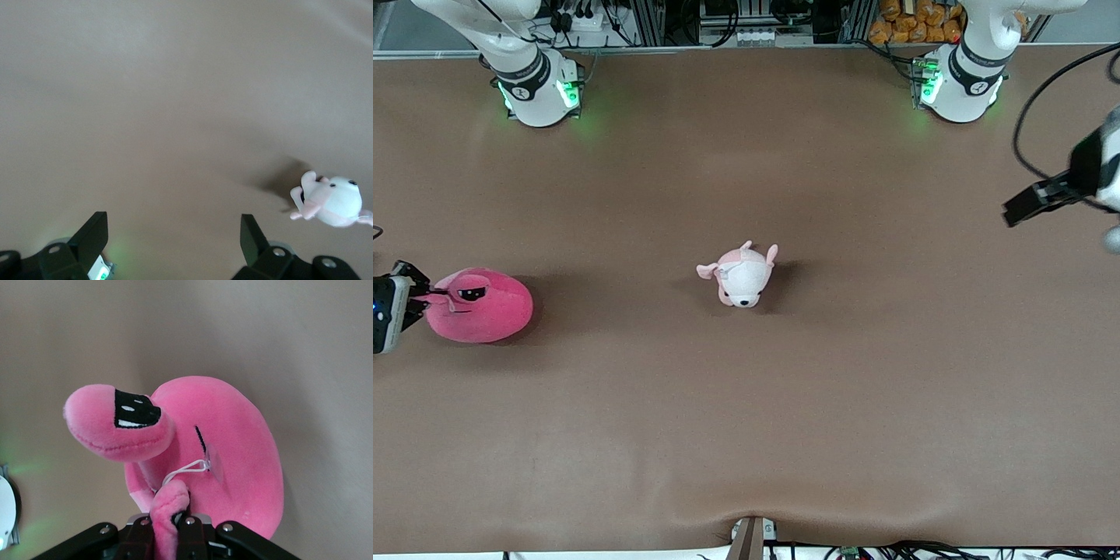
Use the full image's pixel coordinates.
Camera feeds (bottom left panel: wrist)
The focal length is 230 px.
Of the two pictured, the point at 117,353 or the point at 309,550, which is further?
the point at 117,353

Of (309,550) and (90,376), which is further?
(90,376)

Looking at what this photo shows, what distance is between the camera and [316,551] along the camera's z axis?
25.8cm

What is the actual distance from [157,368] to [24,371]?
14.43 inches

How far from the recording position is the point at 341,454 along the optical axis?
251mm

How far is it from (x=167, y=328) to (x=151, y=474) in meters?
0.268

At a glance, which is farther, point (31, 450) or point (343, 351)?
point (31, 450)

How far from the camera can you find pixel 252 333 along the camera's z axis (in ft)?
0.972

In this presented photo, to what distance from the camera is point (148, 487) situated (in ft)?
0.539

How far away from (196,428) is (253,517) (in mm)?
75

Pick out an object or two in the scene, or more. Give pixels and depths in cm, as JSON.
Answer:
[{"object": "pink toy", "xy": [169, 513], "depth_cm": 11.4}]

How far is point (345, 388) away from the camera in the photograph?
25.1 centimetres

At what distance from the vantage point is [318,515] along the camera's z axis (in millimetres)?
259

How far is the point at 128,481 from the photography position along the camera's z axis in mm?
171

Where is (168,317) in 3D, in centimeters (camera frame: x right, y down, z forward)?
(-3.0, -16.3, 35.2)

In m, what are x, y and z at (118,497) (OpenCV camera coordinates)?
(-0.119, 0.132, 0.386)

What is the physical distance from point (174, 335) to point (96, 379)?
0.171m

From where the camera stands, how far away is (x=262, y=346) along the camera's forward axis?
290 mm
